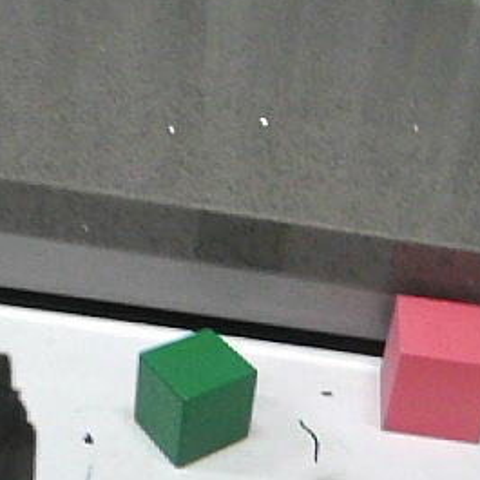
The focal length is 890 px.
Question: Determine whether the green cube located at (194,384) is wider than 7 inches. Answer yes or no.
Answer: No.

